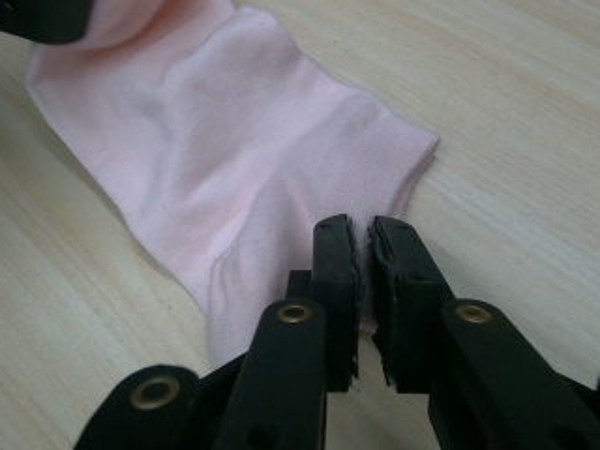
Where along the depth axis is the spot at pixel 310,235, counting from the camera? I need it in centimetres. Reply in plain English. The picture puts the spot at pixel 310,235 at a depth of 9.6 cm.
Estimate depth: the spot at pixel 212,231. I need it in centimetres. Reply in plain English. Measured from the camera, the spot at pixel 212,231 is 10.5 cm away.
What is the depth value of the spot at pixel 72,60? I need it in centimetres. Reply in plain English. The estimated depth of the spot at pixel 72,60 from the camera is 13.6 cm.
what depth is the spot at pixel 565,394 at
I need it in centimetres. Reply in plain English. The depth of the spot at pixel 565,394 is 4.9 cm.
For my depth test, please say which of the spot at pixel 432,212 and the spot at pixel 576,415 is the farther object. Reply in plain English. Of the spot at pixel 432,212 and the spot at pixel 576,415, the one sitting further away is the spot at pixel 432,212.
Give me the depth of the spot at pixel 595,134. I need it in centimetres. Reply in plain English. The depth of the spot at pixel 595,134 is 11.9 cm.
